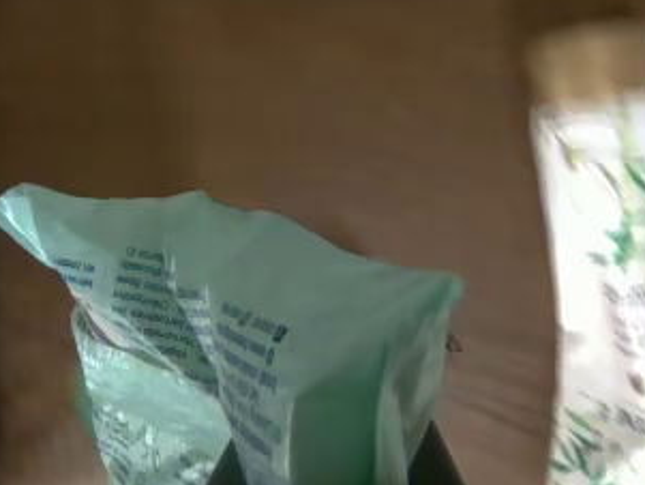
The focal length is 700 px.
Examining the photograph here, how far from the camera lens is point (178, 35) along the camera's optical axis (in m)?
0.457

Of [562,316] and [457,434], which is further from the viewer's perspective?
[457,434]

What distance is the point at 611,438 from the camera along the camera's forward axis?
281 millimetres

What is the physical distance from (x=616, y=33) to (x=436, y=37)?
8.9 cm

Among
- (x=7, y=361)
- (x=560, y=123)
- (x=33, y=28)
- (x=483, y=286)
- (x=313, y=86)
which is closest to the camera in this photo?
(x=560, y=123)

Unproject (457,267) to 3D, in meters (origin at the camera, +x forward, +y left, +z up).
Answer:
(0.346, -0.067, -0.012)

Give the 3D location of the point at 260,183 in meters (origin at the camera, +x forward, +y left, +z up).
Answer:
(0.421, 0.037, 0.036)

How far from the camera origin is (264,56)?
41.3 cm

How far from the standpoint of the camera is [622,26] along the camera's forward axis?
292mm

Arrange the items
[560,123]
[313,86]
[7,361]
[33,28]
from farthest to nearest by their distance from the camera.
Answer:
[7,361] → [33,28] → [313,86] → [560,123]

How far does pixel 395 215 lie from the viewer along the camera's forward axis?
366 millimetres

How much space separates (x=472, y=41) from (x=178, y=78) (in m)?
0.211

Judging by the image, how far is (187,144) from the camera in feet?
1.497

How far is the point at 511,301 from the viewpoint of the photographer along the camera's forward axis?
33.0 cm

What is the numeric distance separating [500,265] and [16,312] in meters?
0.431

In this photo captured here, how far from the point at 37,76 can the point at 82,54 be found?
0.061 m

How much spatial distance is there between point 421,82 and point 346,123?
50 mm

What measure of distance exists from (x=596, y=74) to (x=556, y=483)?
173 millimetres

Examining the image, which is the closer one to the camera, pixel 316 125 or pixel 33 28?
pixel 316 125

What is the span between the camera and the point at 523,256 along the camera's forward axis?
325 millimetres

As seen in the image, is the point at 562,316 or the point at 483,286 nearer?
the point at 562,316

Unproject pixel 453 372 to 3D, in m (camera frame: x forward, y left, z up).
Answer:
(0.350, -0.065, -0.064)

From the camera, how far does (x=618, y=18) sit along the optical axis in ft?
0.962
